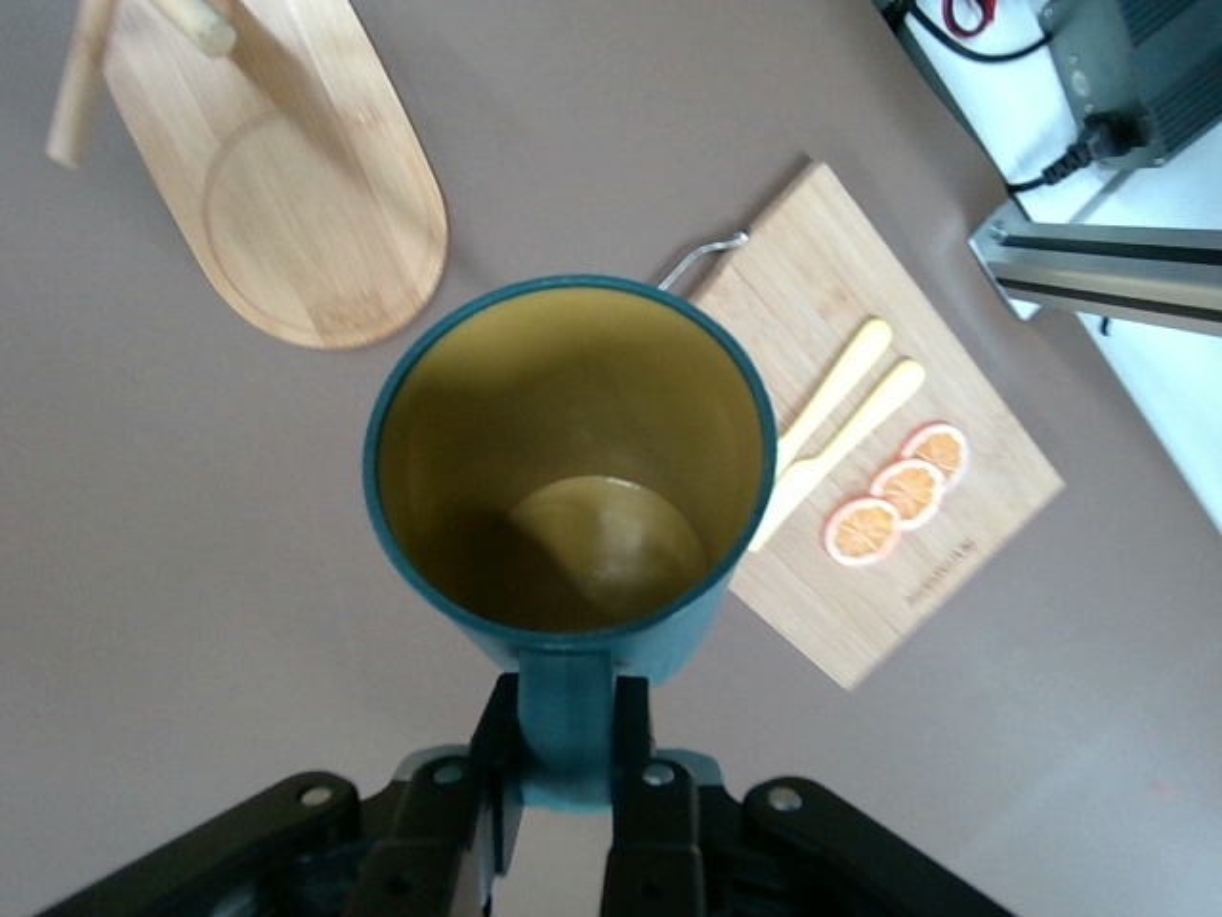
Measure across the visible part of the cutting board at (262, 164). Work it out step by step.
True size ≈ 13.7 cm
Opposite edges: (169, 211), (397, 97)
Size in pixels = √((397 − 169)² + (211 − 97)²) = 255 px
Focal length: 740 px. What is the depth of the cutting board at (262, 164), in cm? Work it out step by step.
Depth = focal length × true size / size in pixels = 740 × 13.7 / 255 = 39.8 cm
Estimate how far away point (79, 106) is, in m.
0.27
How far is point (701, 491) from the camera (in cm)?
19.0
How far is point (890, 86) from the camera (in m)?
0.47
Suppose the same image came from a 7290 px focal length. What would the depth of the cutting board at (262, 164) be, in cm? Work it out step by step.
Depth = focal length × true size / size in pixels = 7290 × 13.7 / 255 = 391.7 cm
